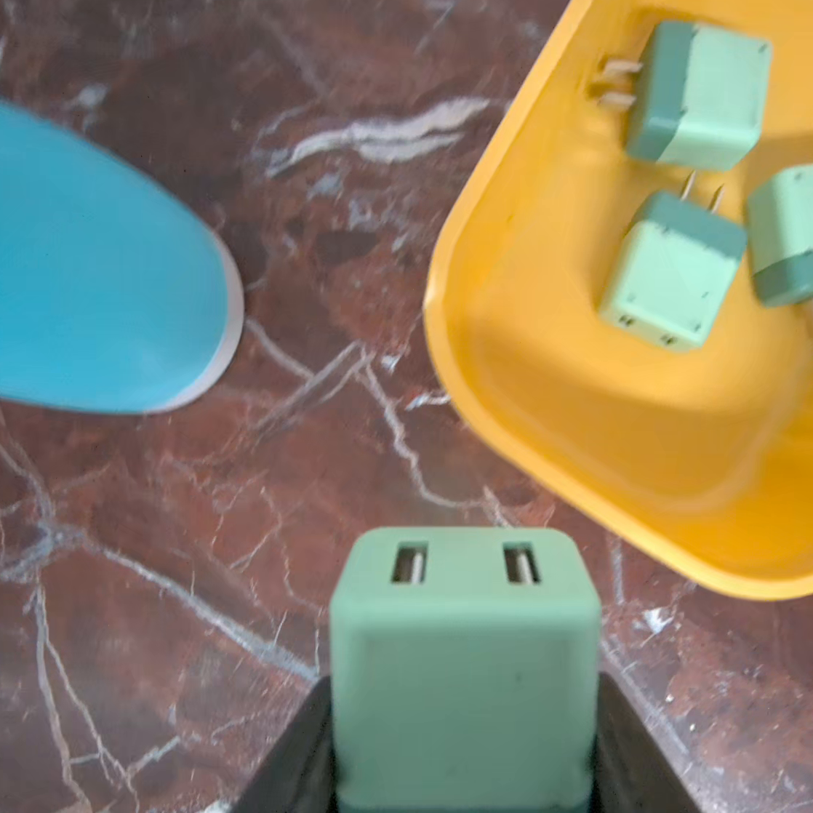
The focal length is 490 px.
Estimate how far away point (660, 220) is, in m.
0.183
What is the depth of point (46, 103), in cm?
20.9
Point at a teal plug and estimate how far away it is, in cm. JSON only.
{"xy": [465, 611], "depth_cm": 6.9}
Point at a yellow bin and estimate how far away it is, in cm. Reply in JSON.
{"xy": [752, 454], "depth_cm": 20.7}
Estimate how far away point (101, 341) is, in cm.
14.5
